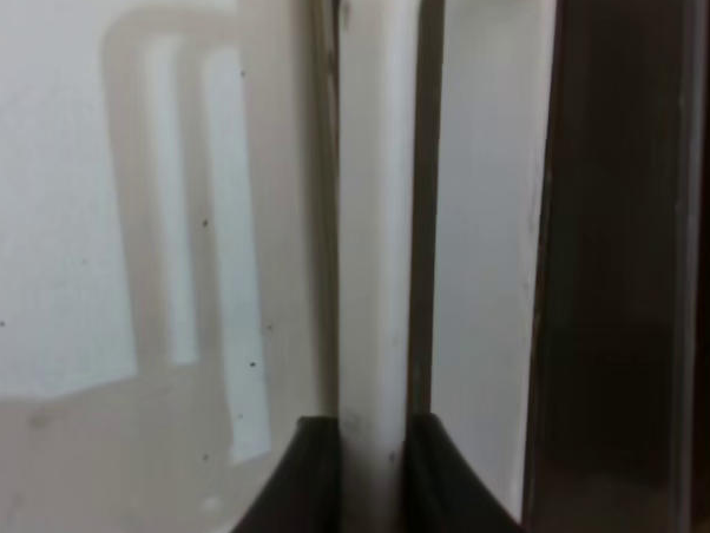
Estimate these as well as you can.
What's the distance from my viewpoint to point 178,147? Use millimetres. Tell me briefly. Close to 145 mm.
Using depth, how far is point 310,8 from point 92,511? Use millimetres. Tell me briefly. roughly 116 mm
distance camera point 6,397
Use millimetres. Tell me briefly. The camera is 130 mm from point 6,397.
What distance separates point 120,78 from the camera? Use millimetres. Tell me briefly. About 135 mm from the camera.
Tell me if point 131,428 is beyond 300 mm from the camera. Write 1 for yes and 0 for no. 0
What's the z-distance of point 110,474 from the camera? Use millimetres. Tell me briefly. Close to 147 mm.
distance from point 120,78 to point 110,474? Use millimetres. Tell me briefly. About 79 mm, straight-line.
Check whether the distance from the camera to point 92,511 exceeds 300 mm. Write 1 for yes and 0 for no. 0
